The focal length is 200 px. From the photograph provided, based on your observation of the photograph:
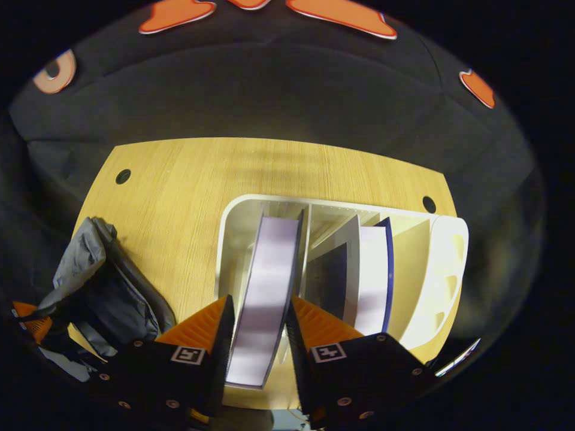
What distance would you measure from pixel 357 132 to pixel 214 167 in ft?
1.149

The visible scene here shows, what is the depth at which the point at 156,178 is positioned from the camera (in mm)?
387

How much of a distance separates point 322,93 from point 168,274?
49.6 centimetres

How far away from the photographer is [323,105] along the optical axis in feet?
1.042

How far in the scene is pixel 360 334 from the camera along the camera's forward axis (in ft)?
0.271

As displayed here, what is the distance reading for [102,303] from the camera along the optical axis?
0.209m

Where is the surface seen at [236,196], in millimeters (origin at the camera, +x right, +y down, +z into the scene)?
(-104, -46, 386)

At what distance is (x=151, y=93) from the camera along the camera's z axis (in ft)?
0.789

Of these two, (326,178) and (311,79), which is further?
(326,178)

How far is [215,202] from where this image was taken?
1.235 ft

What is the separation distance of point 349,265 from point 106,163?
28.58 inches

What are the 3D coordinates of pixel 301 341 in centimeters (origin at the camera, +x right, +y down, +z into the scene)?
(1.1, 7.6, 8.2)

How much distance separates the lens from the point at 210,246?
0.338 metres

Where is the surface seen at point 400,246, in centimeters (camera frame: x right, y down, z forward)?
(18.2, 5.3, 26.2)

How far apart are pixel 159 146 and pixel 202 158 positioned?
168mm

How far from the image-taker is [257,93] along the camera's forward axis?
29.1 cm

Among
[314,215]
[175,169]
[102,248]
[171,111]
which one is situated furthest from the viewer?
[175,169]

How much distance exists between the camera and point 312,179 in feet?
1.376

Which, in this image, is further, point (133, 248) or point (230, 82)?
point (133, 248)

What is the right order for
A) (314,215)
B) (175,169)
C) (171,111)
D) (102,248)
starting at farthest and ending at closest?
(175,169), (171,111), (102,248), (314,215)

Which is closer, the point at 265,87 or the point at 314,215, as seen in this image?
the point at 314,215

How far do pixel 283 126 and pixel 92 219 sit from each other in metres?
0.550

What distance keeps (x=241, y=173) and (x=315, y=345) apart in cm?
39.9
